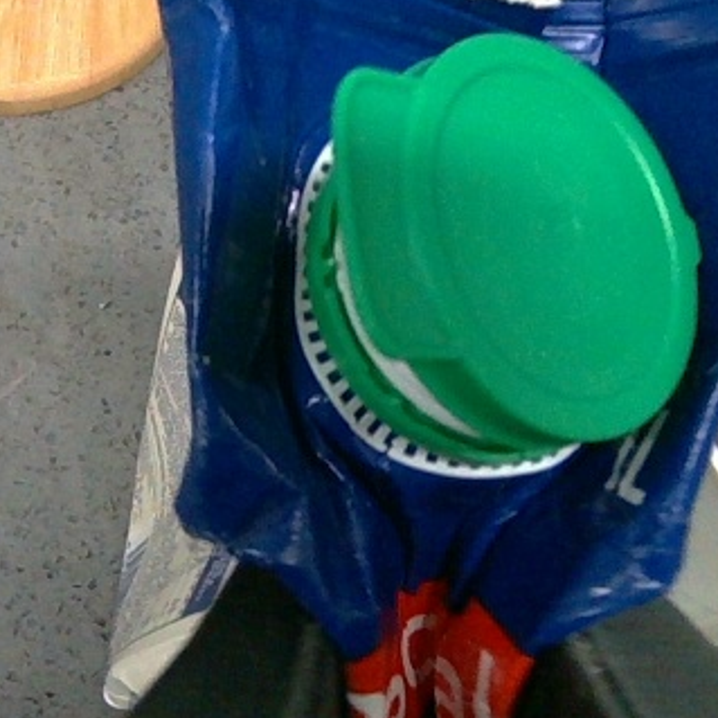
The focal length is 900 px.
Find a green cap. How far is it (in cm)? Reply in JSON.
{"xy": [503, 250], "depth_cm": 5.8}
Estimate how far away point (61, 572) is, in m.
0.23
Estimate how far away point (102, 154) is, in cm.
29.7
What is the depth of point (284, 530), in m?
0.06
